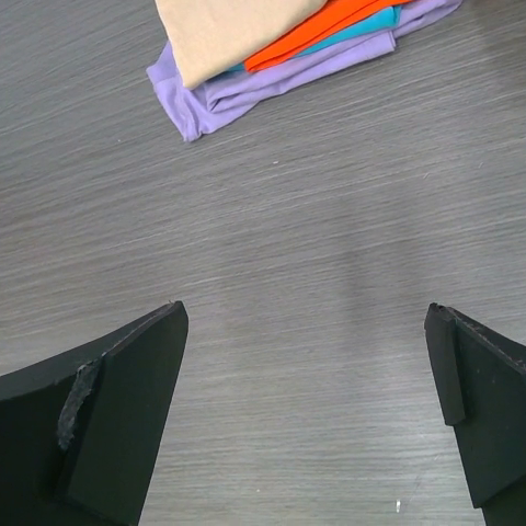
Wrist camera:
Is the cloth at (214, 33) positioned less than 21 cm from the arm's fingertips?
no

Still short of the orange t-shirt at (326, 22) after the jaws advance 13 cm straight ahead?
yes

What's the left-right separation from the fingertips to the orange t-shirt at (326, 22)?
right 1.0 cm

